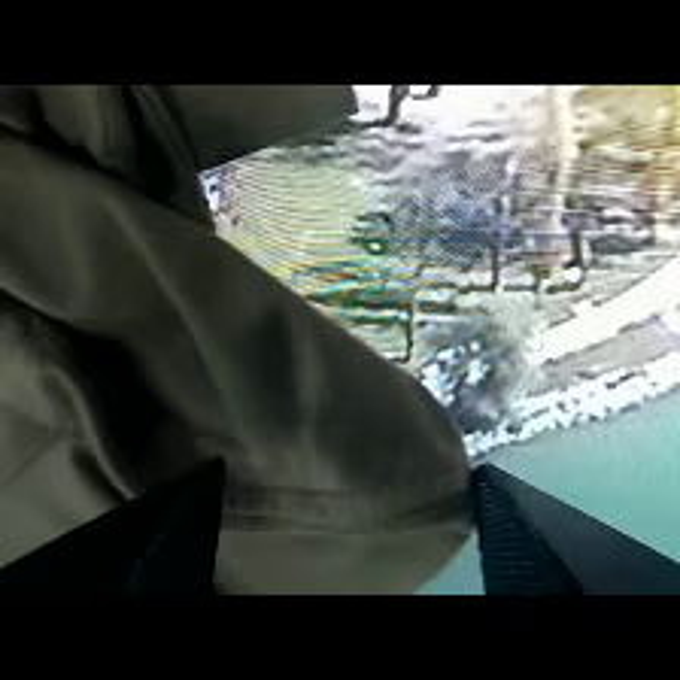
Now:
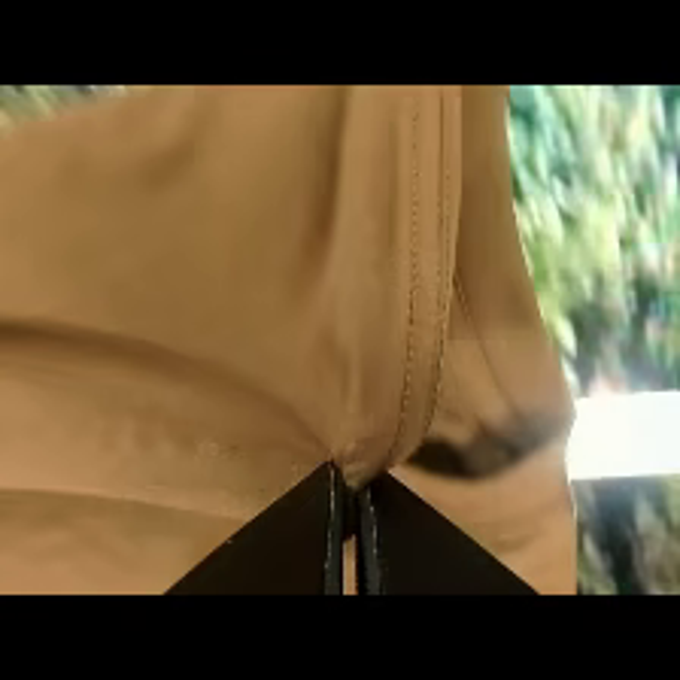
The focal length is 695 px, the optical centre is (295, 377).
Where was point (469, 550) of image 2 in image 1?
on the gripper
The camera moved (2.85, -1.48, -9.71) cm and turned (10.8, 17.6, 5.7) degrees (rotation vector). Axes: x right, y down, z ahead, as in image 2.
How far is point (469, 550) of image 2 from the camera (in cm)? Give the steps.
Match in image 1: it moves with the camera, so can't triangulate
Depth by eye ≈ 11.2 cm
